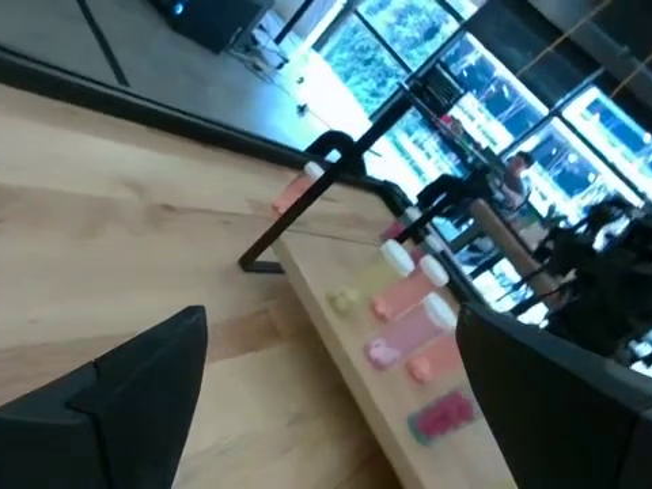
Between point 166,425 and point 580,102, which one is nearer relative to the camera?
point 166,425

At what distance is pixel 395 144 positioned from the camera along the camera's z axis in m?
3.87

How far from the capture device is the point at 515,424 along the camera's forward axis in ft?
0.28

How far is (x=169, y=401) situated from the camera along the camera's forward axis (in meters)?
0.08

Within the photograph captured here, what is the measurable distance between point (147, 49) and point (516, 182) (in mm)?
2978

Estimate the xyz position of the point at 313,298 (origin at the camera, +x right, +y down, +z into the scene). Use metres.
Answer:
(-0.010, 0.038, 0.311)

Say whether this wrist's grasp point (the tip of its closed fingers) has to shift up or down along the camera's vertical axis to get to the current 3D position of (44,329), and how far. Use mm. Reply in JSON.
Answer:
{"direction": "down", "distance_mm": 20}

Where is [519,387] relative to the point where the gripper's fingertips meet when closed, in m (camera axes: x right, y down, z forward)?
(0.035, 0.007, -0.025)

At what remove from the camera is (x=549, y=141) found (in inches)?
144.92

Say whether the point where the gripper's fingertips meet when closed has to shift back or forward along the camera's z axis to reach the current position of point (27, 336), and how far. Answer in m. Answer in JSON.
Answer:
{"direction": "forward", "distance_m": 0.080}

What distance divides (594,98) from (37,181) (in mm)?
4256

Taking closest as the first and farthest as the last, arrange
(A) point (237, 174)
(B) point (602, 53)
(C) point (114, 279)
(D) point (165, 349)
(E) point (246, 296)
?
(D) point (165, 349)
(C) point (114, 279)
(E) point (246, 296)
(A) point (237, 174)
(B) point (602, 53)

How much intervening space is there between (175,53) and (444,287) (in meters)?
2.40

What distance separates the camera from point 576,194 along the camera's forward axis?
367.9 centimetres

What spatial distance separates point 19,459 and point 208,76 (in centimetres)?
285.7

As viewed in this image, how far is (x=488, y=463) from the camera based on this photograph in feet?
1.11

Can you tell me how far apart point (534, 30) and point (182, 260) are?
4.17m

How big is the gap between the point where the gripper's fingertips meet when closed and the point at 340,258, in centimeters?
27.6

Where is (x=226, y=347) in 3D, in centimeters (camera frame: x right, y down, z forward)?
(-6.5, 6.6, 27.8)

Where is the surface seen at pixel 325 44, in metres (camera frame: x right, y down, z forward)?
(-0.014, -1.833, 4.042)

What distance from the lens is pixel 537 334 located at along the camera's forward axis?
3.47 inches

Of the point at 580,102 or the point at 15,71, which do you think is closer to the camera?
the point at 15,71

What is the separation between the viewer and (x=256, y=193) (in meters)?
0.45

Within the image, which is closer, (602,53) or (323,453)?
(323,453)

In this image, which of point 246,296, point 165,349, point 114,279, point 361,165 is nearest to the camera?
point 165,349

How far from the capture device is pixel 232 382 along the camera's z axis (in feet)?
0.86

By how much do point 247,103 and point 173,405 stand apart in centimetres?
290.2
